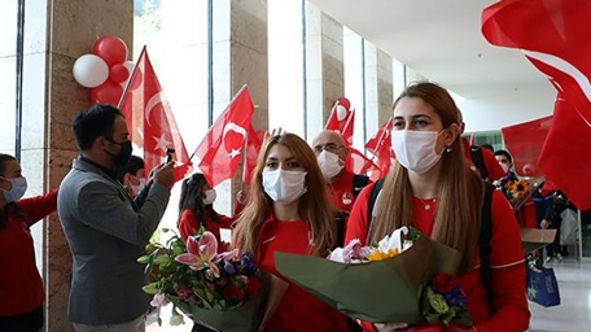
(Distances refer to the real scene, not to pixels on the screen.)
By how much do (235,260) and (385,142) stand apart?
13.8ft

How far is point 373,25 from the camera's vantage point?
27.5ft

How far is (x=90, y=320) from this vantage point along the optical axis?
95.1 inches

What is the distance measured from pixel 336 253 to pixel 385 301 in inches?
7.4

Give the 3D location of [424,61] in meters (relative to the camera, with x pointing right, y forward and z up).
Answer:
(2.66, 10.86, 2.11)

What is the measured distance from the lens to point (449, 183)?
5.06 ft

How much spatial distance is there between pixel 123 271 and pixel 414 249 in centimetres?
170

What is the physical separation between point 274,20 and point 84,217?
6.63m

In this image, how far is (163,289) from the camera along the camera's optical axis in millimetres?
1688

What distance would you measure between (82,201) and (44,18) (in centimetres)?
192

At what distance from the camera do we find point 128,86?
347cm

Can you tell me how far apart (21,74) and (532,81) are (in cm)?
1220

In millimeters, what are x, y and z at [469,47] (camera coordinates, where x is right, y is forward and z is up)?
(3251, 9804, 2184)

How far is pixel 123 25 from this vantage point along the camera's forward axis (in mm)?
4361

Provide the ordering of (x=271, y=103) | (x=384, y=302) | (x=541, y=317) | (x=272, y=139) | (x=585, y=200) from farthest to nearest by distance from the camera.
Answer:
(x=271, y=103) > (x=541, y=317) > (x=272, y=139) > (x=585, y=200) > (x=384, y=302)

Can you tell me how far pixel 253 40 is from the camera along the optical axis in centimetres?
648

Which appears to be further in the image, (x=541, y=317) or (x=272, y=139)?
(x=541, y=317)

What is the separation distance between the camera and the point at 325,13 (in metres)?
8.05

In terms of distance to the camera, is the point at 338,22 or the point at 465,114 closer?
the point at 338,22

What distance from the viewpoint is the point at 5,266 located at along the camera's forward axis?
8.97 ft

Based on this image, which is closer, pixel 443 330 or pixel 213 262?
pixel 443 330

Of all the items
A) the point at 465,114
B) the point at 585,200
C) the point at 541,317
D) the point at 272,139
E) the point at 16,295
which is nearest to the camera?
the point at 585,200

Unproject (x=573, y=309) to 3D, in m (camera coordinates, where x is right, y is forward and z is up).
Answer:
(3.85, 6.80, -1.97)
